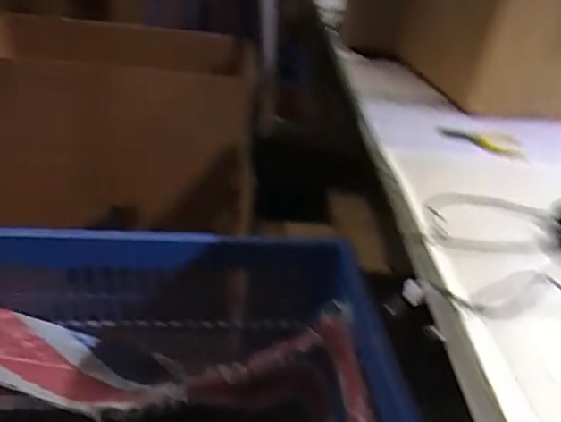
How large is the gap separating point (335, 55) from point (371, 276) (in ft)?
2.001

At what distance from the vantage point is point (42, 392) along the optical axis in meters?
0.848

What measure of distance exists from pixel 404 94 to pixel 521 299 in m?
0.689

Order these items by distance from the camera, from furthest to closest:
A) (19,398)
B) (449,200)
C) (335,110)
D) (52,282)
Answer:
(335,110) > (19,398) > (52,282) > (449,200)

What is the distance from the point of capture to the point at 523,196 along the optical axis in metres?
0.615

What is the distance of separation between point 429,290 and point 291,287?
0.543 metres

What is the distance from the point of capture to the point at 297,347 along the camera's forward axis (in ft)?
2.853

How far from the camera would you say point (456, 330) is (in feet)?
1.309

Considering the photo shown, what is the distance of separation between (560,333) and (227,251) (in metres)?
0.578

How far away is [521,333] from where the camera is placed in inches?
16.19

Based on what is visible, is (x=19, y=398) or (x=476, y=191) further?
(x=19, y=398)

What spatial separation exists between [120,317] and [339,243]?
42.8 cm

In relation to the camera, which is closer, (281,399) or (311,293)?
(311,293)

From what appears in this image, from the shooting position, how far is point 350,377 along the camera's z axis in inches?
31.56

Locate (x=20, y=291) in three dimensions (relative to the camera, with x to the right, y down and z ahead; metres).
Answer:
(-0.449, 0.139, 0.891)

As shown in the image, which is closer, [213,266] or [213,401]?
[213,266]

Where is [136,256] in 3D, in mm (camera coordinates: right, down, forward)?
(-249, 78, 893)

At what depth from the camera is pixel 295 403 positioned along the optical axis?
1075 millimetres

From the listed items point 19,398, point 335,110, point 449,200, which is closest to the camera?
point 449,200

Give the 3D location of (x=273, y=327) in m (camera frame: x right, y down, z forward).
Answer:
(-0.013, 0.230, 1.020)

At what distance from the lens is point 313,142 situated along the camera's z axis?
160.4 centimetres

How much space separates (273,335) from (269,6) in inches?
37.96

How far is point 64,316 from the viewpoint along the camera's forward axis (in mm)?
936
